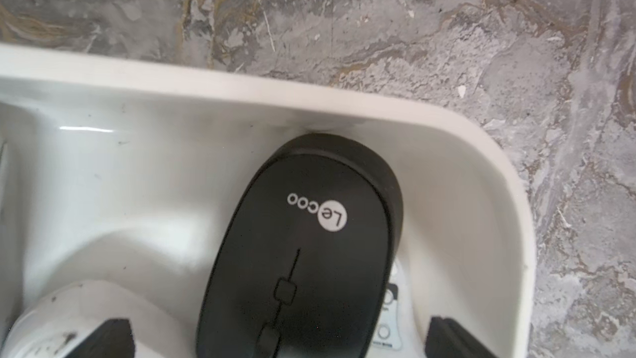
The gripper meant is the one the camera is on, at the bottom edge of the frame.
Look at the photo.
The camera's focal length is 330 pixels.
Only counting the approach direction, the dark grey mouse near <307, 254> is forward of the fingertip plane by 0.022 m.
